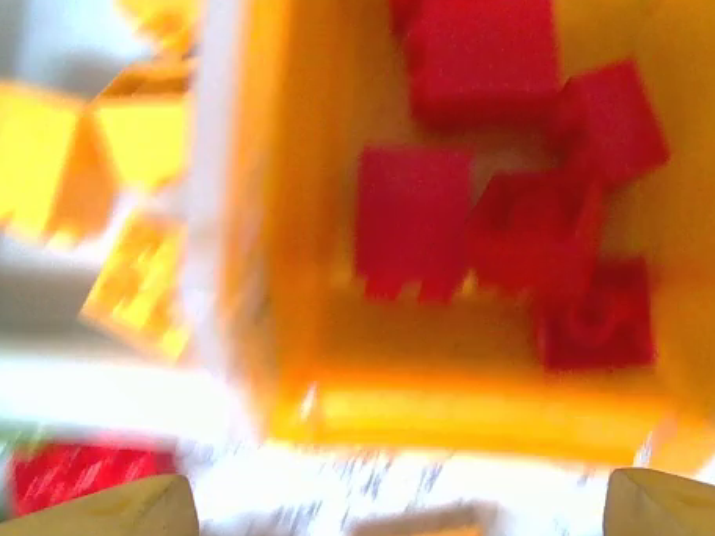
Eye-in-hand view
Q: Check the photo: how much farther is the surface at 328,126 than the surface at 574,217?
A: 2.6 cm
Q: Check the photo: how much farther is the surface at 135,296 than the surface at 289,141?
A: 3.2 cm
Q: What distance separates the surface at 634,108 from the camera?
A: 16.7 cm
Q: i need the depth for the surface at 72,488
A: 19.4 cm
Q: Depth of the surface at 32,190 from the viewer?
A: 18.9 cm
Q: Please give distance of the surface at 72,488 from the surface at 634,108.
A: 20.2 cm
